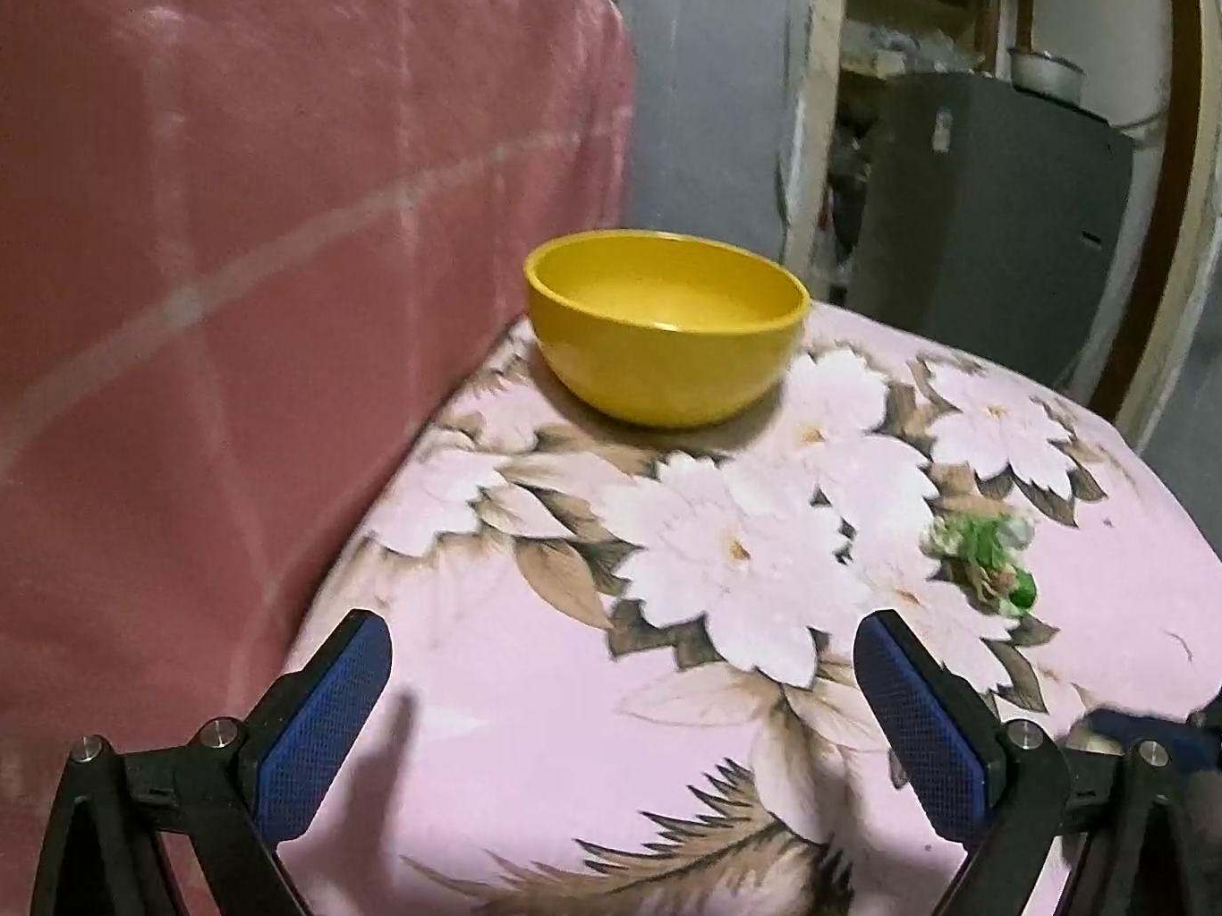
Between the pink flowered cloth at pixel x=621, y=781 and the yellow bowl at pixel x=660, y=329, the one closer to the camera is the pink flowered cloth.
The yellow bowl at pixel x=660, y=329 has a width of 117 mm.
